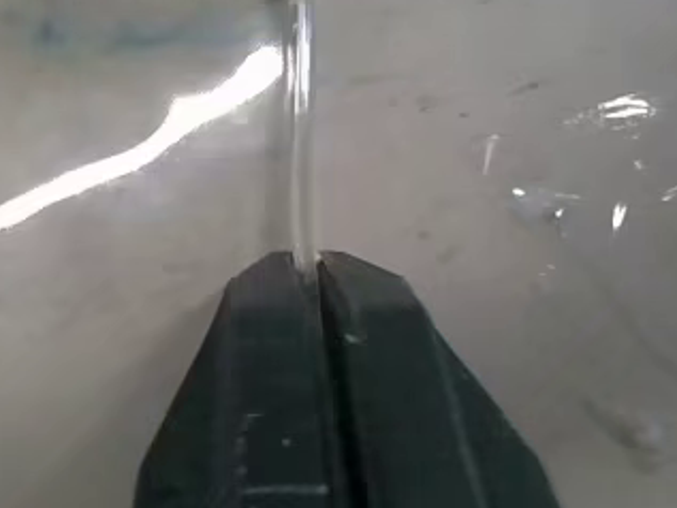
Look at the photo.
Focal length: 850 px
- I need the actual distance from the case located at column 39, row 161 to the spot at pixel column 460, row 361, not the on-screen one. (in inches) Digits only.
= 2.2
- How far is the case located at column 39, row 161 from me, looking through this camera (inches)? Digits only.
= 4.0
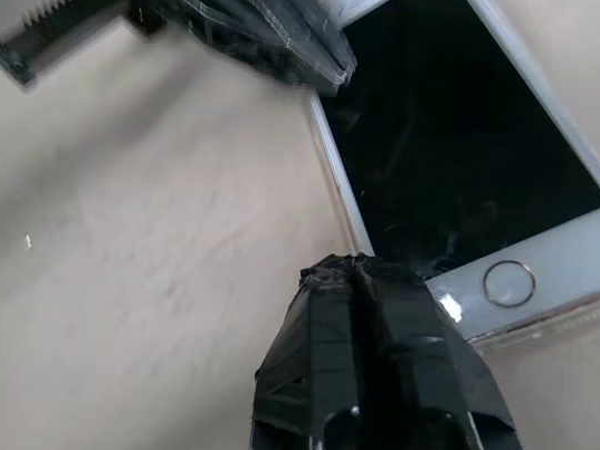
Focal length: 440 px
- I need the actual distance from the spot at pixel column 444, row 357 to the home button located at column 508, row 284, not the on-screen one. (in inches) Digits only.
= 1.4
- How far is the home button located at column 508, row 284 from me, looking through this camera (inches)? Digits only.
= 3.5
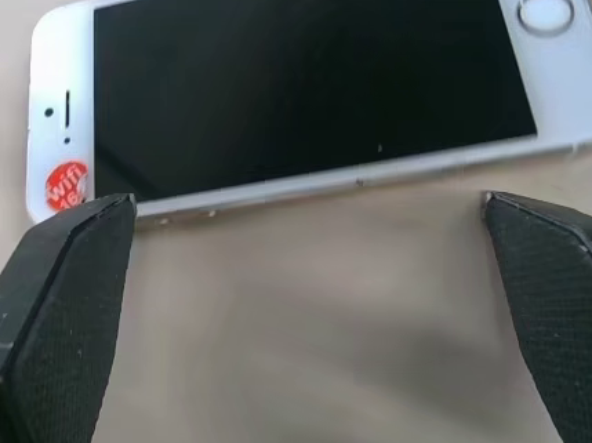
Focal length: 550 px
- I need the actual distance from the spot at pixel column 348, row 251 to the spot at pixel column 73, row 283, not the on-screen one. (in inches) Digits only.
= 2.0
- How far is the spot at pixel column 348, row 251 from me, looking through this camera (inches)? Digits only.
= 4.1
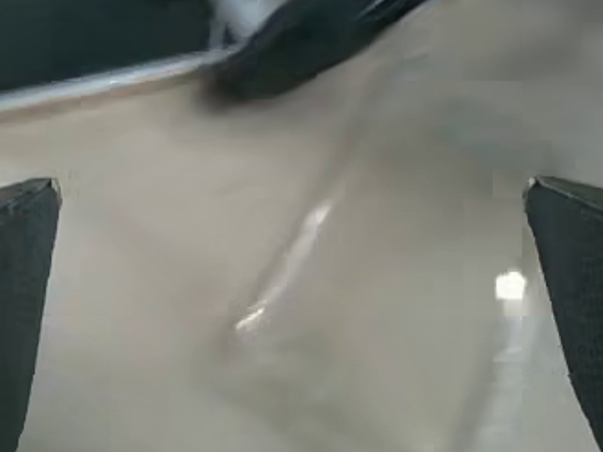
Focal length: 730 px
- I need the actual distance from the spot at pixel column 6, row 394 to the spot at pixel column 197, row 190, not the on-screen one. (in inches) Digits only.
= 4.3
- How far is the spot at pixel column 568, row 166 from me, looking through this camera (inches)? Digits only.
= 8.5
